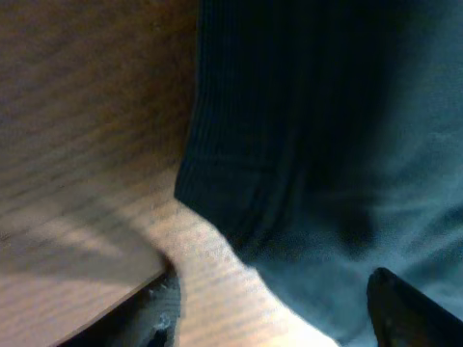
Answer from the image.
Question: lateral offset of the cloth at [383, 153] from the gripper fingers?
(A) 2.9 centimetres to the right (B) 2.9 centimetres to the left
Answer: A

